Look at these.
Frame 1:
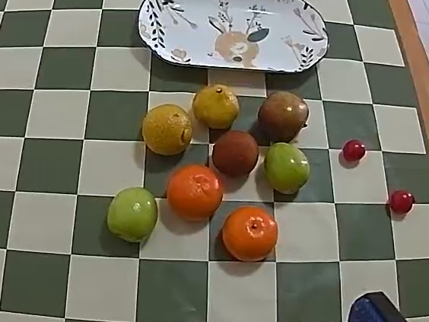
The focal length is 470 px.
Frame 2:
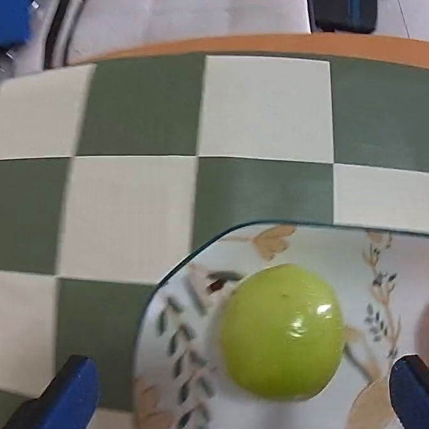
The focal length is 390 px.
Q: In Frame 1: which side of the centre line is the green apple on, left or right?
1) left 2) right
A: 1
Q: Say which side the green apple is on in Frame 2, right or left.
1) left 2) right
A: 2
